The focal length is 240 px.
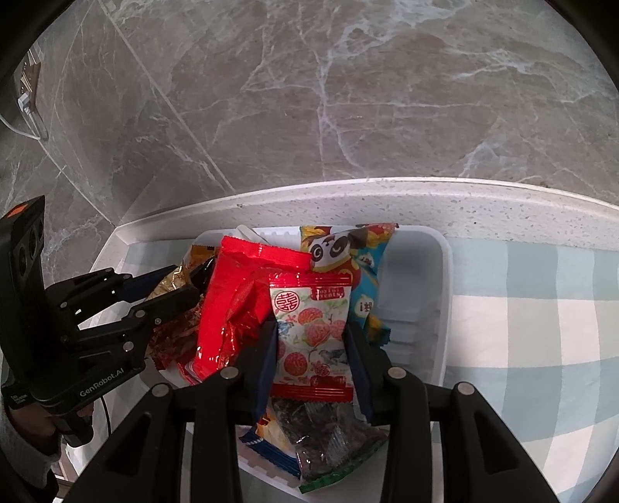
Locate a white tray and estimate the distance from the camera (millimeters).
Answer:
[445, 271], 134 millimeters

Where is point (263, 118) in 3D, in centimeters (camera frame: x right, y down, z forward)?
(-3.4, -10.7, 14.5)

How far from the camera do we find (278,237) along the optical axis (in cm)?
22.1

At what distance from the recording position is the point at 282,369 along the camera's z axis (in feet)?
0.355

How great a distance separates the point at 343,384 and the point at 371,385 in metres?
0.038

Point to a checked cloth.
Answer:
[522, 310]

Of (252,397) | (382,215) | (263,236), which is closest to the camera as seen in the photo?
(252,397)

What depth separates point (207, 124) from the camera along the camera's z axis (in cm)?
15.7

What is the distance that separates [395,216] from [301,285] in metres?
0.101

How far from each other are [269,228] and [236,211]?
43mm

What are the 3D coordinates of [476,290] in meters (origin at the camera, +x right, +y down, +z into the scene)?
(0.123, 0.019, 0.141)

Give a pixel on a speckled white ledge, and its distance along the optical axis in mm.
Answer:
(387,209), 169 mm

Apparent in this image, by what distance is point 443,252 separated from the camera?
0.463ft

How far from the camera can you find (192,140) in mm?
176

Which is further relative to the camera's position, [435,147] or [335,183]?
[335,183]

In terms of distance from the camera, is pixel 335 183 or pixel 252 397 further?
pixel 335 183

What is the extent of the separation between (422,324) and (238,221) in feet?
0.671

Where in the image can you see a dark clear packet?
(329, 426)

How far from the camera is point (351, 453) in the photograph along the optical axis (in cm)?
10.3

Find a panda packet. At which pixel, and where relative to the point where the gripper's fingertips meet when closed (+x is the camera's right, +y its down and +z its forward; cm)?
(341, 248), offset (1.8, -4.7, 1.4)

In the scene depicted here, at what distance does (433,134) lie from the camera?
117 millimetres

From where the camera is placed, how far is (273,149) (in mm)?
170

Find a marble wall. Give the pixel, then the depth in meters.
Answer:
[348,97], 0.116 meters
